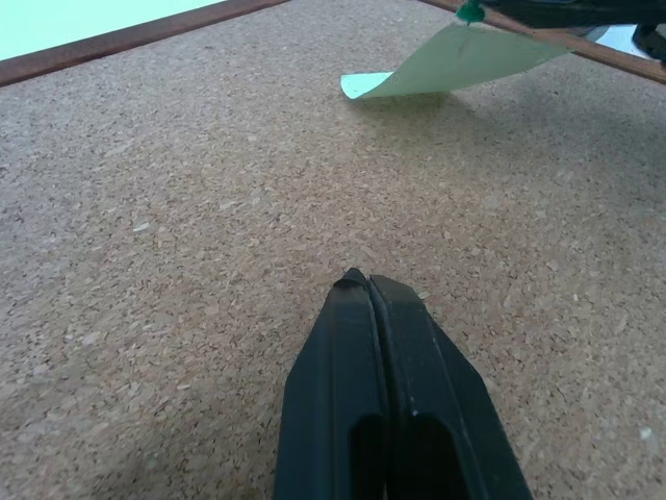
Input: How distant is the note at (458,64) from the point at (51,313) in centimetres?
Output: about 15.6 centimetres
Input: I'm trying to tell which is farther from the camera, the note at (458,64) or the point at (368,38).
Output: the point at (368,38)
Input: Of the point at (326,166) and the point at (633,377), which one is farther from the camera?
Output: the point at (326,166)
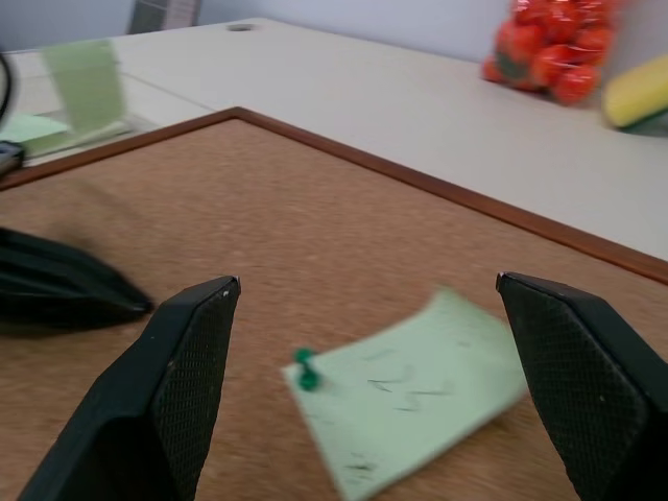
Input: How distant is the note at (419,391) from the point at (268,137) in centimetres?
Output: about 23.6 centimetres
Input: I'm trying to tell which is farther from the camera, the note at (419,391) or the point at (224,98).
Output: the point at (224,98)
Input: Of the point at (137,319) and the point at (582,349), which one is farther from the camera?
Output: the point at (137,319)
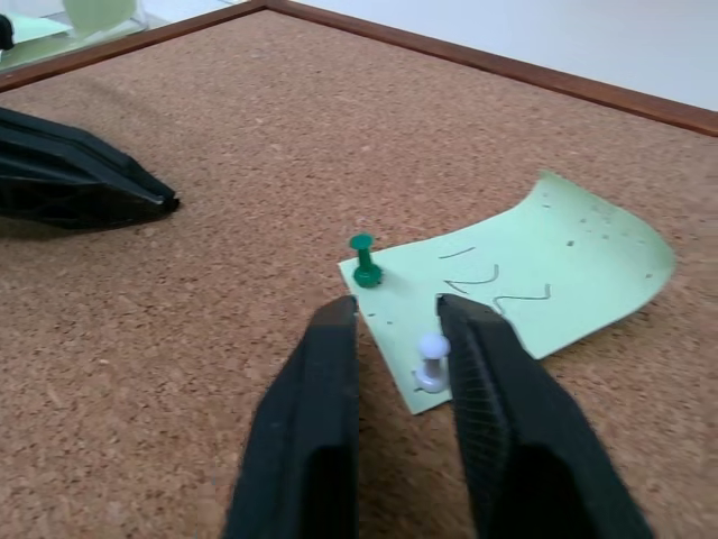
Input: How distant is the green note at (509,288) from the white pushpin at (430,361) in centimetres?
Output: about 3.9 centimetres
Input: I'm trying to tell which is farther from the camera, the white pushpin at (430,361) or the point at (279,321).
Output: the point at (279,321)
Input: Of the green note at (509,288) and the point at (307,127), which one is farther from the camera?
Output: the point at (307,127)
